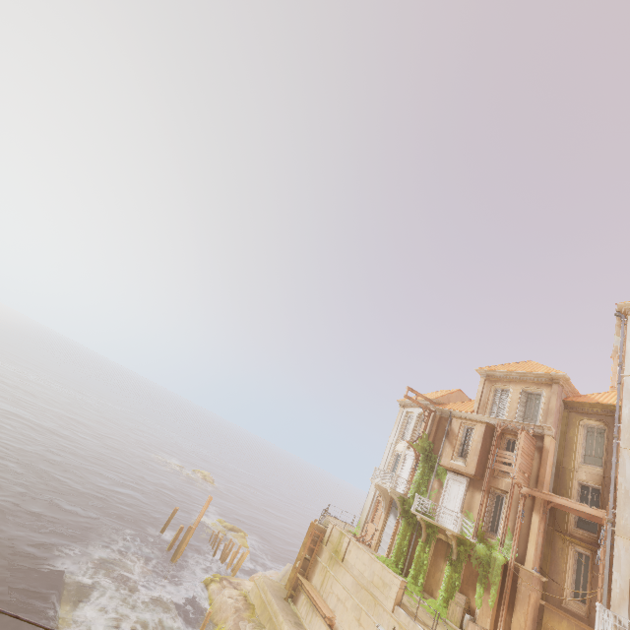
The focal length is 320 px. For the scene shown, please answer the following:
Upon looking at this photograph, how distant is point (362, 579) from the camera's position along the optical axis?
19.2 m

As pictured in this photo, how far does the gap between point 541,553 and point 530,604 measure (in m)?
3.04

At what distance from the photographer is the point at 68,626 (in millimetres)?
15359

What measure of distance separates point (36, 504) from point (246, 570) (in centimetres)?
2124

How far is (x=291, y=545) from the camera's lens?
51.4 m

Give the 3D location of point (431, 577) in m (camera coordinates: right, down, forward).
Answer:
(7.79, 17.53, 21.05)

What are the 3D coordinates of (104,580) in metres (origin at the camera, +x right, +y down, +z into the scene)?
(-13.66, 17.24, 20.47)

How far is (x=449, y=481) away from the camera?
23.7 metres

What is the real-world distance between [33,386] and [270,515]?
192ft

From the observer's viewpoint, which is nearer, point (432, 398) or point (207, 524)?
point (432, 398)

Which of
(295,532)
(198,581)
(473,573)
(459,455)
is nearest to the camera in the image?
(473,573)

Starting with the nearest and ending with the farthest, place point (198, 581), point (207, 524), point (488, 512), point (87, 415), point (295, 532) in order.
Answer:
point (488, 512), point (198, 581), point (207, 524), point (295, 532), point (87, 415)

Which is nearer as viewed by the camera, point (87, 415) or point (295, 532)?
point (295, 532)

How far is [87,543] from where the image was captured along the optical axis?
80.1 ft

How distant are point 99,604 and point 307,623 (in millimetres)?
12426

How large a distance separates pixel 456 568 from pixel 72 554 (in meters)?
26.3

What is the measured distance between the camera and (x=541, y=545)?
1817 centimetres

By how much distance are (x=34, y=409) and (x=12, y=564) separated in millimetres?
44428

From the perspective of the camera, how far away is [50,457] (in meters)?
36.8

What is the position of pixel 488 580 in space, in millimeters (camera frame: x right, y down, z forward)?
(10273, 15686, 18625)

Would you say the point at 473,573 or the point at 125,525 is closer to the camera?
the point at 473,573

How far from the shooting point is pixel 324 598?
2053cm

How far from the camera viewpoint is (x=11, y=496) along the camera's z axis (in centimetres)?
2538
